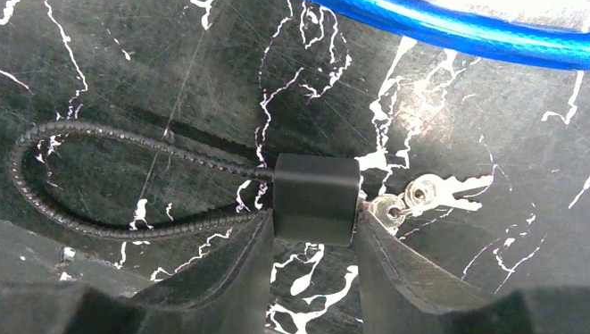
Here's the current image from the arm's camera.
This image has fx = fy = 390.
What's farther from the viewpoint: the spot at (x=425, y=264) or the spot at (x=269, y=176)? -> the spot at (x=269, y=176)
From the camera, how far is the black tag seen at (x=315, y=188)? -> approx. 137 mm
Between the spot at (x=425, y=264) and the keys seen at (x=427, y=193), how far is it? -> approx. 69 mm
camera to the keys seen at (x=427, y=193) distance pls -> approx. 156 mm
